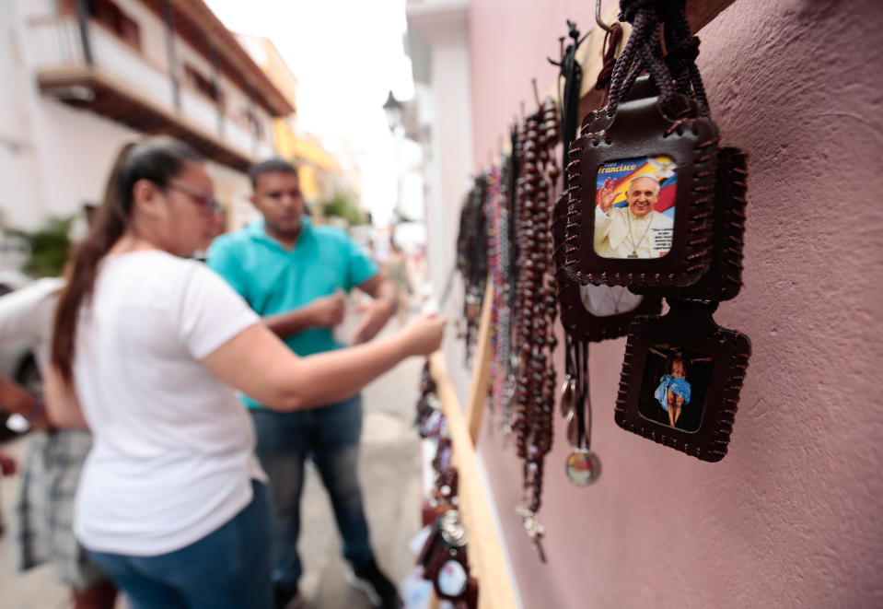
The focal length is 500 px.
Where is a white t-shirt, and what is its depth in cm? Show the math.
Location: (159, 408)
Edge pixels: (159, 253), (159, 552)
Apparent size = 552 - 253 = 299 px
Real size ≈ 57.0 cm
Depth = focal length * real size / apparent size = 500 * 57.0 / 299 = 95.3 cm
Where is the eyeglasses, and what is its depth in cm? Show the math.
Location: (199, 198)
Edge pixels: (166, 184), (223, 210)
Apparent size = sqrt((223 - 166)^2 + (210 - 184)^2) = 63 px
Real size ≈ 13.7 cm
Depth = focal length * real size / apparent size = 500 * 13.7 / 63 = 108.7 cm
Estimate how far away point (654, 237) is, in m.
0.436
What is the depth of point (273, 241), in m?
1.591
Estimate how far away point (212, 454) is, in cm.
102.0
